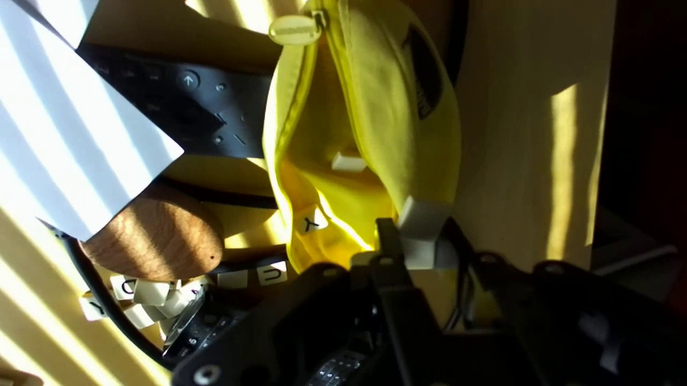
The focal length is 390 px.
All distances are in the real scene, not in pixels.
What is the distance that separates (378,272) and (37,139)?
0.153 metres

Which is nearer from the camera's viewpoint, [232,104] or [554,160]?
[232,104]

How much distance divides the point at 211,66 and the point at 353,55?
0.069 meters

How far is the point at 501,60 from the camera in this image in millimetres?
238

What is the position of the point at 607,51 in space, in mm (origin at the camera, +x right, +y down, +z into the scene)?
(169, -94, 255)

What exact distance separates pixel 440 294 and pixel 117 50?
273 mm

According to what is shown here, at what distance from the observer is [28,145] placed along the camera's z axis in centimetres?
16.6

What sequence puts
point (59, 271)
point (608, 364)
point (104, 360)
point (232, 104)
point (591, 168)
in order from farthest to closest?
1. point (591, 168)
2. point (104, 360)
3. point (59, 271)
4. point (232, 104)
5. point (608, 364)

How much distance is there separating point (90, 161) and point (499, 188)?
25.0 centimetres

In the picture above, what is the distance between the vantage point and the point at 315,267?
0.121 metres

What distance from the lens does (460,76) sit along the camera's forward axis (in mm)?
236

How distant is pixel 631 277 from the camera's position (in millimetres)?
900

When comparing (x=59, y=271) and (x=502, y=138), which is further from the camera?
(x=502, y=138)

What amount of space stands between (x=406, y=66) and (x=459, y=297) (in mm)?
90

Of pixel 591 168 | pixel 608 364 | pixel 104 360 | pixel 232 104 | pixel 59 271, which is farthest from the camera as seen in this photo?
pixel 591 168

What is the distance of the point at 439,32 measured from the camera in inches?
8.65

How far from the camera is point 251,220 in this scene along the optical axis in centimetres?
24.4

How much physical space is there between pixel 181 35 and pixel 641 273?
1.068 metres

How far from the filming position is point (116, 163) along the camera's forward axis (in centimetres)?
17.3

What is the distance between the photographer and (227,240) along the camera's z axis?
24.7cm

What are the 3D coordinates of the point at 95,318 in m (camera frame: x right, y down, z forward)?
(-0.156, 0.076, 0.245)

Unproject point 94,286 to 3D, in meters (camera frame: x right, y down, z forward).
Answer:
(-0.142, 0.051, 0.222)
